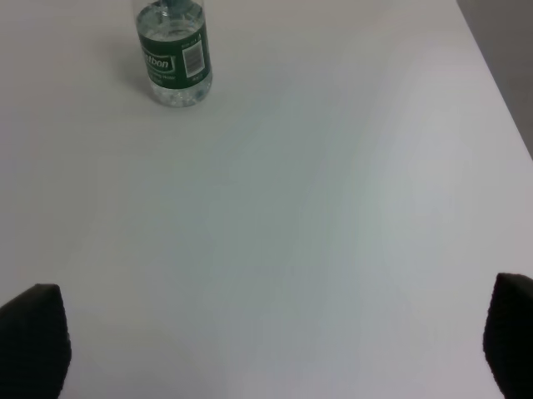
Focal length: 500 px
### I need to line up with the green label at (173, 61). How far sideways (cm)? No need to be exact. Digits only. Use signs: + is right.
-8

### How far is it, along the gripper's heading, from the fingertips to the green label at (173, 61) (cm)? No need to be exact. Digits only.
36

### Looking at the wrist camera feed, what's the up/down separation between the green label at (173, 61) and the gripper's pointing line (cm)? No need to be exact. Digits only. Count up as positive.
2

